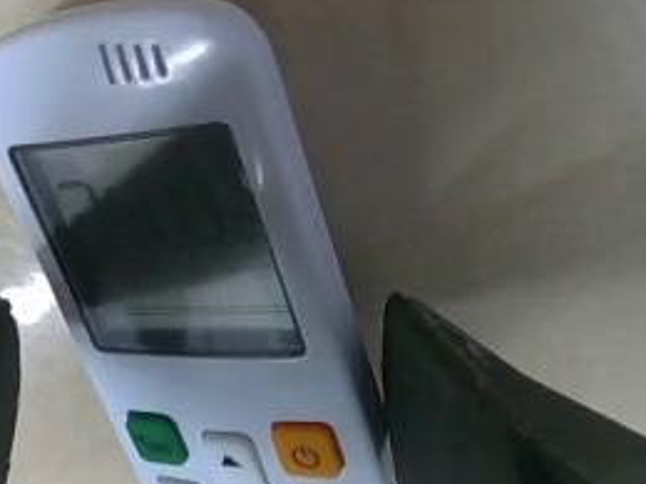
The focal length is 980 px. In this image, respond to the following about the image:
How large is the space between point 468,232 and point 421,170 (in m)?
0.013

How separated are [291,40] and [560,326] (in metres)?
0.063

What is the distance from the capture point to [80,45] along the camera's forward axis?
12.0 cm

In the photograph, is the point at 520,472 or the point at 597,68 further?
the point at 597,68

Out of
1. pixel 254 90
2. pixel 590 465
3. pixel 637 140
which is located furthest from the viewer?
pixel 637 140

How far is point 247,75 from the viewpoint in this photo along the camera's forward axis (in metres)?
0.118

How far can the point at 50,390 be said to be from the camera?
18.0 centimetres

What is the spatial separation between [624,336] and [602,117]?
1.50 inches

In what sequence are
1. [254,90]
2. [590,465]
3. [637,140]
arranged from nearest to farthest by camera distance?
1. [590,465]
2. [254,90]
3. [637,140]

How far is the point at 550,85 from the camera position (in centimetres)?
14.1

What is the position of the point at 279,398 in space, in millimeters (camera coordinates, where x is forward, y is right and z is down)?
(143, -7, 22)

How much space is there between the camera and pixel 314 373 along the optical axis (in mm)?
139

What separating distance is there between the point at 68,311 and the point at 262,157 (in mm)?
43

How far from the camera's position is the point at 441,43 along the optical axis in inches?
5.48

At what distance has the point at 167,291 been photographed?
0.137 m

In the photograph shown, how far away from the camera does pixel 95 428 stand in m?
0.183

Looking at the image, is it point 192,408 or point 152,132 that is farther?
point 192,408

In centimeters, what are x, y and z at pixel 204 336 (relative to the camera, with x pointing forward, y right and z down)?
(14.0, -1.7, 1.3)

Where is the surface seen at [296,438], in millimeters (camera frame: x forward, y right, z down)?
(146, -4, 29)

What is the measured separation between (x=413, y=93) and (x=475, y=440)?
2.34 inches

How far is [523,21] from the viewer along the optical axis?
0.137 m
